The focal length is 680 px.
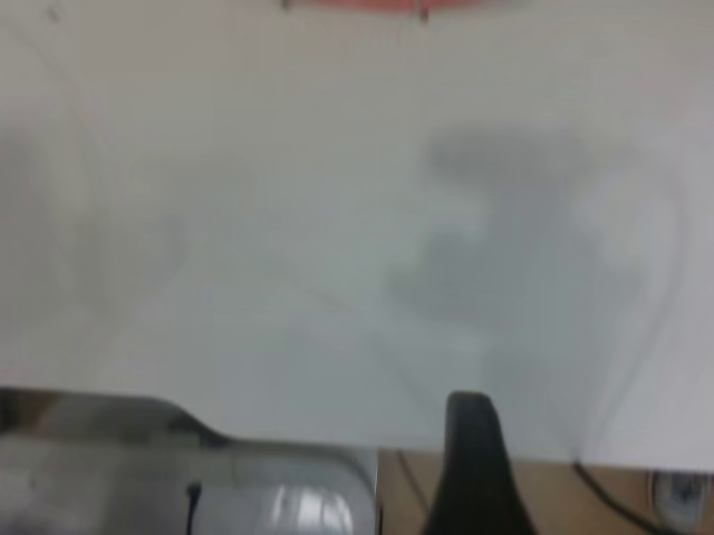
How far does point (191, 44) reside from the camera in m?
0.432

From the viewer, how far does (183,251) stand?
0.454 metres

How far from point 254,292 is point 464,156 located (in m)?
0.164

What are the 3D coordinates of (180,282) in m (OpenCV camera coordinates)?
(-0.115, 0.006, 0.458)

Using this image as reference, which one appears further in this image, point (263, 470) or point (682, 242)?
point (263, 470)

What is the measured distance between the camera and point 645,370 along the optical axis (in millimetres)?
448

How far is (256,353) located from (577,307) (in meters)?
0.215

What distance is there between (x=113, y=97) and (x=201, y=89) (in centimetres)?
5.8

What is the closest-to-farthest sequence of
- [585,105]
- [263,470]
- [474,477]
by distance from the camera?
[474,477]
[585,105]
[263,470]

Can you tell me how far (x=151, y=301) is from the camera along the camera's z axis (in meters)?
0.461

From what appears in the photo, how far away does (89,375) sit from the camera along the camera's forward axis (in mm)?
471

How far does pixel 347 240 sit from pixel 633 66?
0.675 ft

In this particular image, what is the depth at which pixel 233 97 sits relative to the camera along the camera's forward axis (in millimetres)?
436

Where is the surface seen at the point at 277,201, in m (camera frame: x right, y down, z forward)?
(-0.048, -0.047, 0.445)

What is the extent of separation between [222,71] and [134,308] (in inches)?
6.61

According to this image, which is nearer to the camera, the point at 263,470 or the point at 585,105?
the point at 585,105

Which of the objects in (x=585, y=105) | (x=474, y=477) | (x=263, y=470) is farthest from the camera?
(x=263, y=470)

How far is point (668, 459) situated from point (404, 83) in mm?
303

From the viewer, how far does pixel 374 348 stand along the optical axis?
1.497 ft

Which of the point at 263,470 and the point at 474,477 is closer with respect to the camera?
the point at 474,477

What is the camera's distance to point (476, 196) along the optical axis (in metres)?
0.438

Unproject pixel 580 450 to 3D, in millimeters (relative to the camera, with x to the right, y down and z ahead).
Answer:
(153, 119, 457)

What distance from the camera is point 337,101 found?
0.433 m
